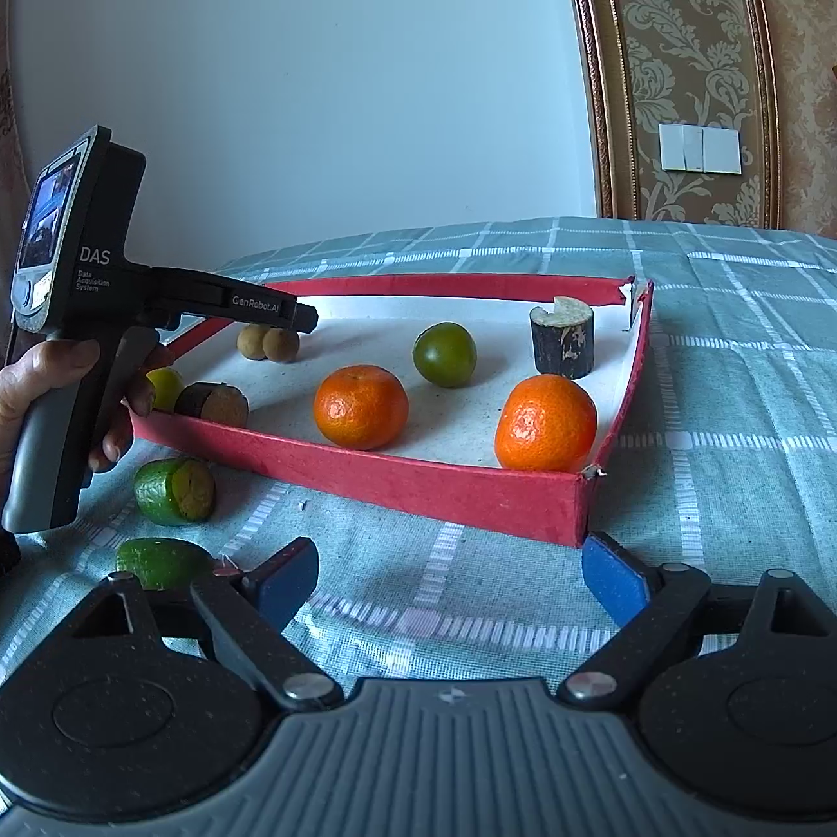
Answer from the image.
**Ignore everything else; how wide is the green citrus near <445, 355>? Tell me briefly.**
Roughly 3.4 cm.

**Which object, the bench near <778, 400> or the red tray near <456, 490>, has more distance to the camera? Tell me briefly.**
The bench is farther.

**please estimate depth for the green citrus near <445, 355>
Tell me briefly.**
The camera is 25.2 cm from the green citrus near <445, 355>.

